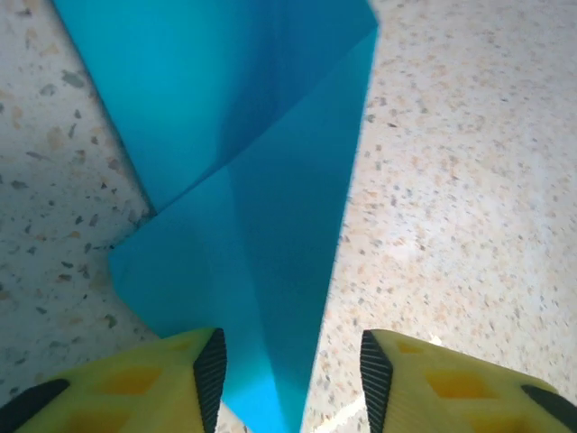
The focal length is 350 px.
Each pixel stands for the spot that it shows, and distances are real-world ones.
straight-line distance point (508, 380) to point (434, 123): 118 millimeters.
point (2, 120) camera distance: 78 millimeters.
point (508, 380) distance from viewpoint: 63 millimeters.
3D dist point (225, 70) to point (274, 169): 32 millimeters.
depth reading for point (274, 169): 104 millimeters.
